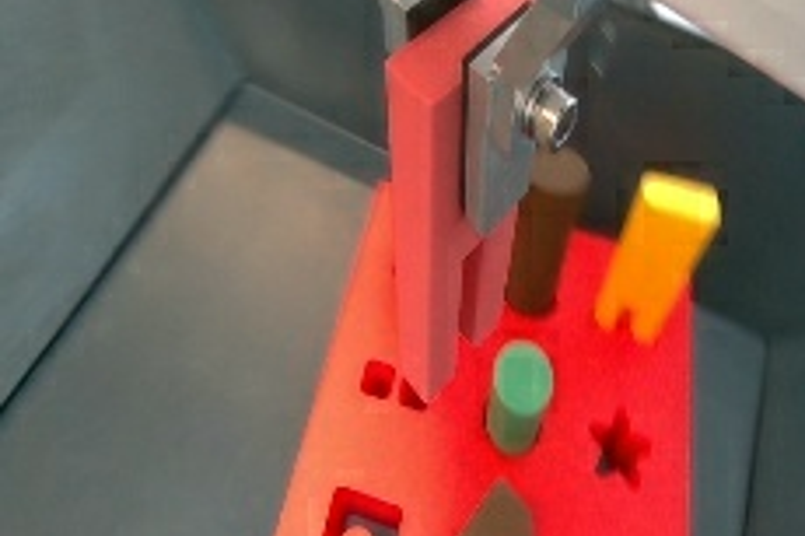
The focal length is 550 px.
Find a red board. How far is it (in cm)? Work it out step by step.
Position in the image: (614, 527)
Edges: (315, 401), (687, 511)
Size in the image = sqrt((687 - 315)^2 + (511 - 401)^2) = 388 px
Real size: about 22.9 cm
Depth = focal length * real size / size in the image = 550 * 22.9 / 388 = 32.5 cm
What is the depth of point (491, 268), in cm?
18.2
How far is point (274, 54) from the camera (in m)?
0.497
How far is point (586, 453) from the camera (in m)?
0.332
